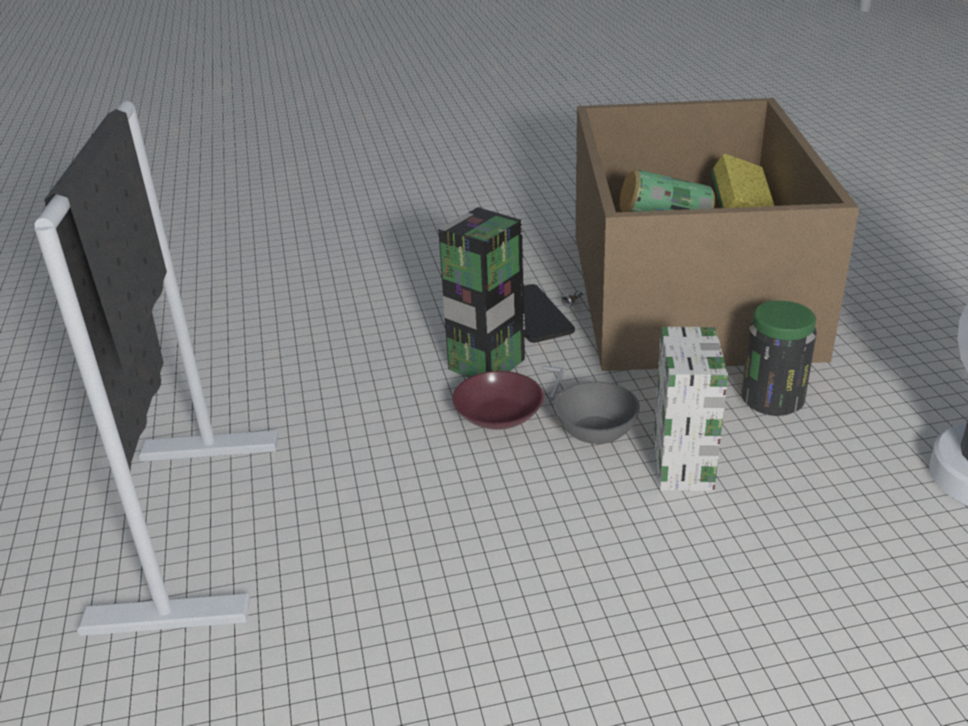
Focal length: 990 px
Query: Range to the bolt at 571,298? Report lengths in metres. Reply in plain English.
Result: Depth: 1.43 m.
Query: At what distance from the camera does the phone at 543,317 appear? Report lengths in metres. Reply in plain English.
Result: Roughly 1.40 m.
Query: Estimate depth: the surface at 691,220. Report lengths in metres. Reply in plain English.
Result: The surface at 691,220 sits about 1.18 m away.
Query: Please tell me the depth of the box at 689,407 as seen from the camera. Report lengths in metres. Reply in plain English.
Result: It's roughly 1.03 m from the lens.
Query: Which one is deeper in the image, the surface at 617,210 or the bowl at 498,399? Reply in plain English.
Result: I'd go with the surface at 617,210.
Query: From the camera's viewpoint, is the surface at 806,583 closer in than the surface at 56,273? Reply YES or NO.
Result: NO
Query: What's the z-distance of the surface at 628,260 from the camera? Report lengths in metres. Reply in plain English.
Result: Approximately 1.21 m.
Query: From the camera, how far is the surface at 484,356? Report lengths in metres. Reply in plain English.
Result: It's about 1.26 m away.
